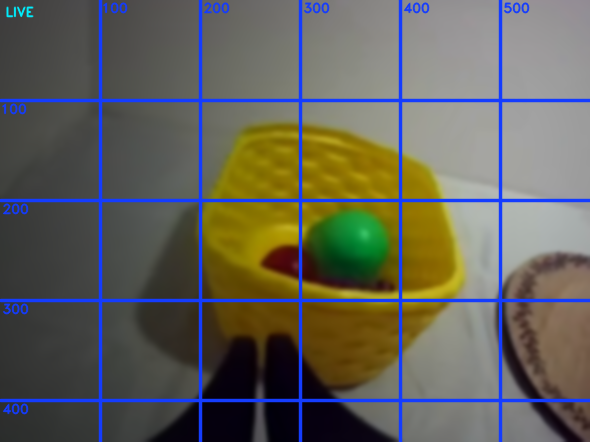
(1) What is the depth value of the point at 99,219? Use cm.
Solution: Depth: 48.9 cm.
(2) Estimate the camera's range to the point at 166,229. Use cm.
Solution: That's 48.9 cm.
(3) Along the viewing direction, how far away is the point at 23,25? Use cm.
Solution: It's 48.1 cm away.
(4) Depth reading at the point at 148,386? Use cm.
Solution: Somewhere near 33.2 cm.
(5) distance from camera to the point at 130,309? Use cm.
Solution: About 39.2 cm.
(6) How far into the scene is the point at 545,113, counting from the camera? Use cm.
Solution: That's 61.6 cm.
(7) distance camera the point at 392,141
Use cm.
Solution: The point at 392,141 sits about 66.2 cm away.
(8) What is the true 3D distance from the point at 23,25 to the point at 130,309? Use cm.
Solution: Somewhere around 36.1 cm.
